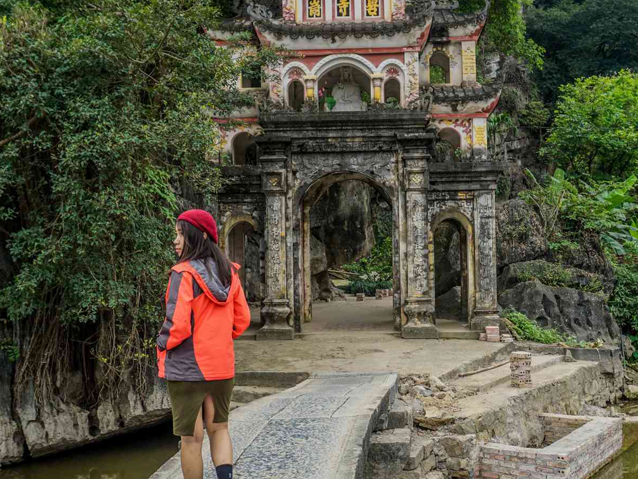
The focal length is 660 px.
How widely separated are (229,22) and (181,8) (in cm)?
752

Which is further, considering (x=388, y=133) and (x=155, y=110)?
(x=388, y=133)

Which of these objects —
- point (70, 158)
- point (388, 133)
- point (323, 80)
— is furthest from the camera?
point (323, 80)

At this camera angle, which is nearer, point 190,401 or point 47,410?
point 190,401

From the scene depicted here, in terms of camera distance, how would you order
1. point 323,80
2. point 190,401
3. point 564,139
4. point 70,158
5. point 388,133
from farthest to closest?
1. point 564,139
2. point 323,80
3. point 388,133
4. point 70,158
5. point 190,401

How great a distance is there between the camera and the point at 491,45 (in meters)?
21.4

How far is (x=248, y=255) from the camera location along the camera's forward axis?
20826 mm

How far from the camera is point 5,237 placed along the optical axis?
8665 mm

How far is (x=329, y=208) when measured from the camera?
2126 centimetres

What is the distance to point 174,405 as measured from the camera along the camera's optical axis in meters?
3.53

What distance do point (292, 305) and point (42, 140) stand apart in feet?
20.5

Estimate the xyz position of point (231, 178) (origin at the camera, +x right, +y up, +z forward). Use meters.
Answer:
(-1.72, 1.20, 13.33)

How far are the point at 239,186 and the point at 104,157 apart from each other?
6.23 meters

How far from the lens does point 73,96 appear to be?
762 centimetres

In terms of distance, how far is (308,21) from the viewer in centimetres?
1441

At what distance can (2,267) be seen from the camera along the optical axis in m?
8.52

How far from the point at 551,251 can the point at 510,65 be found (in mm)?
12170

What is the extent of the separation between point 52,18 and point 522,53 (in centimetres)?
1732

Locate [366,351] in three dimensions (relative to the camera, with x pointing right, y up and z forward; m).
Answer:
(0.80, -1.86, 11.01)

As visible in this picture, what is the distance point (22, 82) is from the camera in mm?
7478

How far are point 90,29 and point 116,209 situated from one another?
7.62ft

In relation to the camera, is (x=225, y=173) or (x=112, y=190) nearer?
(x=112, y=190)

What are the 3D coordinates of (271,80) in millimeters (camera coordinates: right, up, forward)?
(-980, 3306, 13996)
